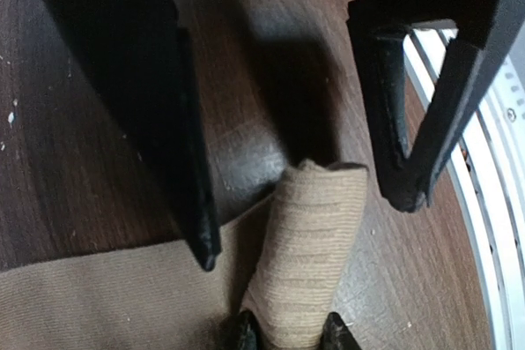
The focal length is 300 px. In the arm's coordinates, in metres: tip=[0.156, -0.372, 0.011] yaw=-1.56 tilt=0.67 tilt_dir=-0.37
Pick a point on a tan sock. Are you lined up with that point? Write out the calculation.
Tan sock: pixel (318, 203)
Going straight down, the gripper lands at: (289, 326)
Offset right in the picture ≈ 0.001 m
Offset up in the picture ≈ 0.041 m
Picture right, in the arm's axes = (cos(yaw), sin(yaw)) = (cos(-1.56), sin(-1.56)) = (0.011, -1.000)
Picture up, in the arm's axes = (-sin(yaw), cos(yaw)) = (1.000, 0.011)
Move = offset right · picture right + offset up · picture up = 0.001 · (0.011, -1.000) + 0.041 · (1.000, 0.011) = (0.041, -0.001) m
Target = tip + move = (0.156, -0.372) + (0.041, -0.001) = (0.197, -0.373) m
Length of the move = √(0.041² + (-0.001)²) = 0.041 m
Lined up (within 0.02 m)? 0.041 ≥ 0.02, so no
